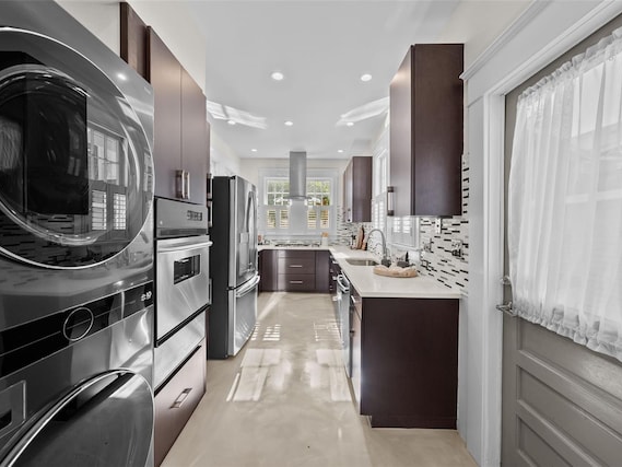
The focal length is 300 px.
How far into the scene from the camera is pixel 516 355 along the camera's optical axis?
145 centimetres

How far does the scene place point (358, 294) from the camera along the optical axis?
2.05 m

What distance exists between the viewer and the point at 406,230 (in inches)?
120

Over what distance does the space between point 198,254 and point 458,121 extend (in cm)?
177

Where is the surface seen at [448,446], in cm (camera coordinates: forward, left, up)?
(174, -80, -123)

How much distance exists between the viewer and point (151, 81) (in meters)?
1.32

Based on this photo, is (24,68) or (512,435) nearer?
(24,68)

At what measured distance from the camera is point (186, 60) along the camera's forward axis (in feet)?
6.80

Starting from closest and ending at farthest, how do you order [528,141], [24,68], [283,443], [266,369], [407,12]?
[24,68] < [528,141] < [283,443] < [407,12] < [266,369]

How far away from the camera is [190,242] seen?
1.69 meters

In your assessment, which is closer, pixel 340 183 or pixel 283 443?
pixel 283 443

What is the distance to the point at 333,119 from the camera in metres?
4.07

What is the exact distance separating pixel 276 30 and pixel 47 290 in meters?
2.31

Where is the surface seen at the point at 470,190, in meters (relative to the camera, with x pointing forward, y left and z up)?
(1.70, -0.90, 0.24)

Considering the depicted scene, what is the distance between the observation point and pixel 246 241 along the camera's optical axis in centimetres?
312

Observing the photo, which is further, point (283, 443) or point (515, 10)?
point (283, 443)

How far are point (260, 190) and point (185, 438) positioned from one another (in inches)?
197

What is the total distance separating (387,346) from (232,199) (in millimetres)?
1800

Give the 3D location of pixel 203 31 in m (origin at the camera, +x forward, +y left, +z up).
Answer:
(2.27, 0.81, 1.52)

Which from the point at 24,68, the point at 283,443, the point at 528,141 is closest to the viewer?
the point at 24,68

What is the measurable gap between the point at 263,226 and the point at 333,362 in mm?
4004

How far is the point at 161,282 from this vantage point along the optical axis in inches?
53.1

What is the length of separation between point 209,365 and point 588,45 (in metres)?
3.09
